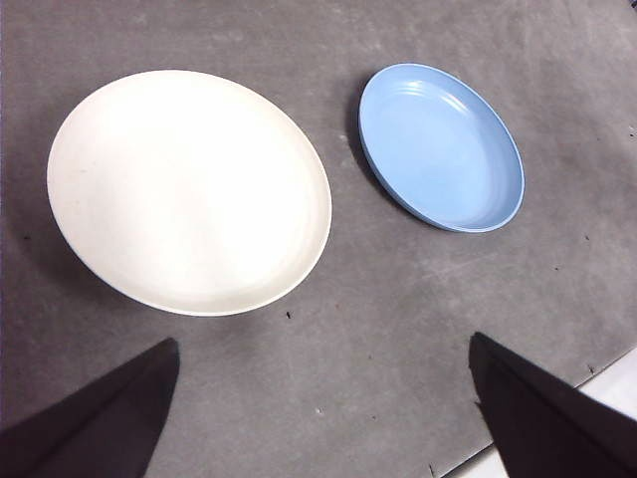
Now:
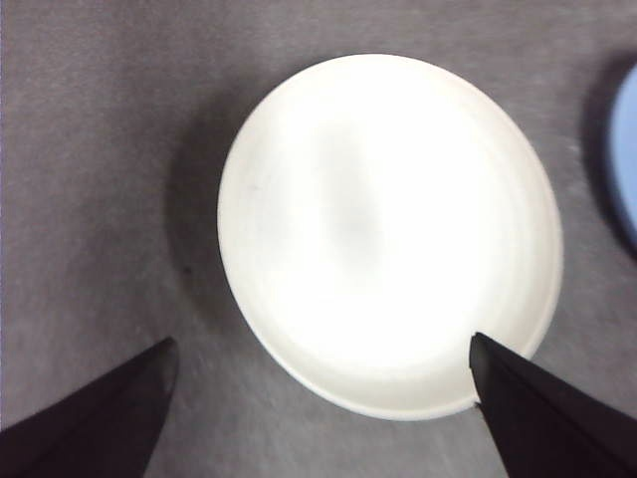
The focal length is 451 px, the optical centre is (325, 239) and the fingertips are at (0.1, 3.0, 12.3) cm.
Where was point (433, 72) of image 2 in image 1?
[228, 85]
